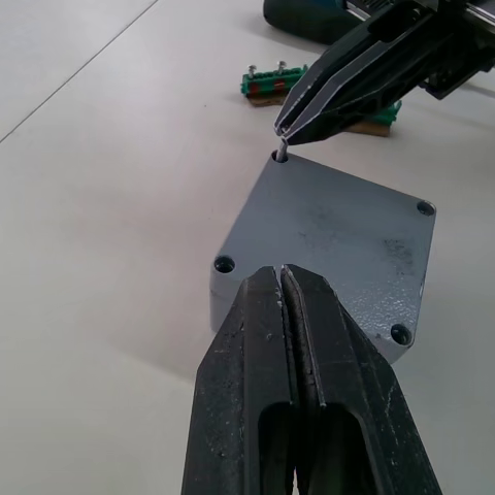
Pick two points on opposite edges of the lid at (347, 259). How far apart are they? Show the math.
Physical size ≈ 7.3 cm
Edge pixels: (226, 238), (425, 273)
Size in the image = √((425 − 226)² + (273 − 238)²) = 202 px
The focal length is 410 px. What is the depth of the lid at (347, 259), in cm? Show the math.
Depth = focal length × physical size ÷ size in the image = 410 × 7.3 ÷ 202 = 14.8 cm
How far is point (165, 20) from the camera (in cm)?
34.3
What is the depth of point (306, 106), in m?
0.158
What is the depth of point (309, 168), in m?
0.164
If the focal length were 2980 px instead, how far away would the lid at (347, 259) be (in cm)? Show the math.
Depth = focal length × physical size ÷ size in the image = 2980 × 7.3 ÷ 202 = 107.7 cm
